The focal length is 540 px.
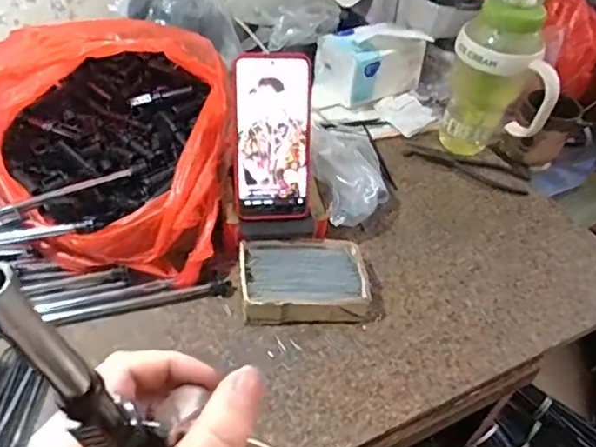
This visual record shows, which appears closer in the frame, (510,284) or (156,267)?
(156,267)

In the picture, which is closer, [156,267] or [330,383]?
[330,383]

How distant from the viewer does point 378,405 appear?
1.624 feet

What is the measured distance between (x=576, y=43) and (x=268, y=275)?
67.6cm

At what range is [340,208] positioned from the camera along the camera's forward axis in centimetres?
61.6

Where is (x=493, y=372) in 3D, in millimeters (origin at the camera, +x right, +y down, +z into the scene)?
(195, 149, 537)

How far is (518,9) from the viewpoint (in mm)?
659

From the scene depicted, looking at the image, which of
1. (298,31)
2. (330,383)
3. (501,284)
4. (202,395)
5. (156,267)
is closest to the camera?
(202,395)

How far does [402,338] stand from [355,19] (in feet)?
1.91

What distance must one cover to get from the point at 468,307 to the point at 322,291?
6.69 inches

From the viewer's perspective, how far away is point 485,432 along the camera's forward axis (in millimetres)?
1160

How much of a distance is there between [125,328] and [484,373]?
35.8 cm

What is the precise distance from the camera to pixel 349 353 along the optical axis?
1.750 ft

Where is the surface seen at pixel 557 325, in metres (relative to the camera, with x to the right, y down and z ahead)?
(0.282, 0.112, 0.590)

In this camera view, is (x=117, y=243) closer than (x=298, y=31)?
Yes

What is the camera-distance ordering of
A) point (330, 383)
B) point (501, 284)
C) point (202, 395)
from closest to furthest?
point (202, 395)
point (330, 383)
point (501, 284)

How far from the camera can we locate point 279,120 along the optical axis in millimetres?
547

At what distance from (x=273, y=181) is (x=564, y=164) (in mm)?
558

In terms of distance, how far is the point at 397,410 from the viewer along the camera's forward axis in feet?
1.62

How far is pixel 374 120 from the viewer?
824 mm

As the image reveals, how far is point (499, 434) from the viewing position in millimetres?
1165

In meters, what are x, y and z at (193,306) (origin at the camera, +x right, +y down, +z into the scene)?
(-0.109, 0.087, 0.553)

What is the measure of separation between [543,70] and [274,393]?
511 millimetres
